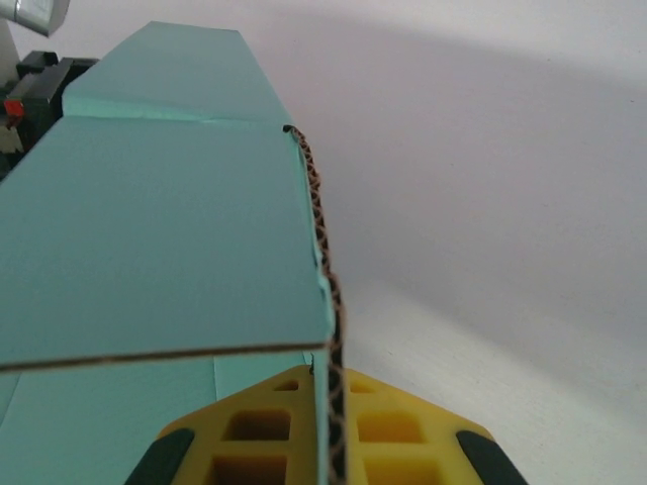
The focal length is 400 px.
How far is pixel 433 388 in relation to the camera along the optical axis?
19.3 centimetres

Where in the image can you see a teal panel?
(163, 232)

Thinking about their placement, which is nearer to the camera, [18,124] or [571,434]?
[18,124]

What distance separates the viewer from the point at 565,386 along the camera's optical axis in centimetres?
17.3

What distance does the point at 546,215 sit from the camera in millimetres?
190

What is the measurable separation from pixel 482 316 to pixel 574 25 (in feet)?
0.52

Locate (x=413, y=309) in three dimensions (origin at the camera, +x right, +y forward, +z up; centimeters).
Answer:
(4.6, 20.4, -3.5)

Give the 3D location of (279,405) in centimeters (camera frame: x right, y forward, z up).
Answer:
(-0.9, 7.3, -3.0)

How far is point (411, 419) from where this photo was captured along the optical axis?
6.9cm

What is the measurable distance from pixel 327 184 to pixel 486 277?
0.10m

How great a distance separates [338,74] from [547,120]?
0.12m

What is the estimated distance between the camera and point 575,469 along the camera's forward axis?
166mm

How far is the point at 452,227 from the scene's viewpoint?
8.09 inches

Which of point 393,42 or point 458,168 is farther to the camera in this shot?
point 393,42

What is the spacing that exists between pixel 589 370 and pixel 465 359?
5.2 cm

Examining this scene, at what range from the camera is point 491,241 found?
19.7cm

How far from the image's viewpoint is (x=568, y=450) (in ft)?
0.55

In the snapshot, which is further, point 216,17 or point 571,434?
point 216,17
